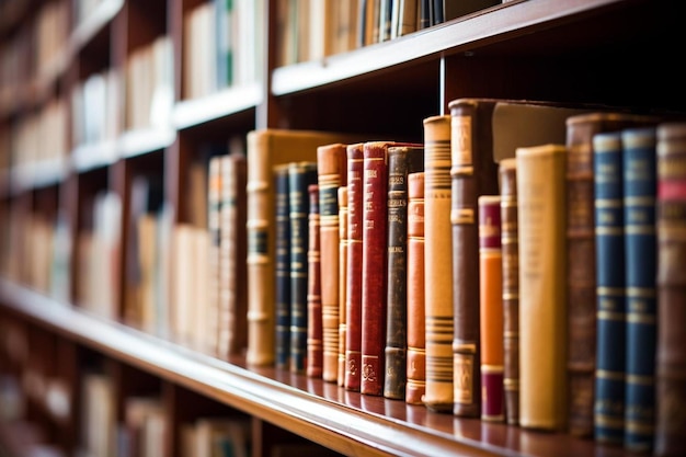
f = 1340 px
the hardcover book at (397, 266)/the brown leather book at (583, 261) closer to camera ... the brown leather book
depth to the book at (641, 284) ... 96.8cm
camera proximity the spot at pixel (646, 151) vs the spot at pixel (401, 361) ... the spot at pixel (646, 151)
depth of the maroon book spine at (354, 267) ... 123.9cm
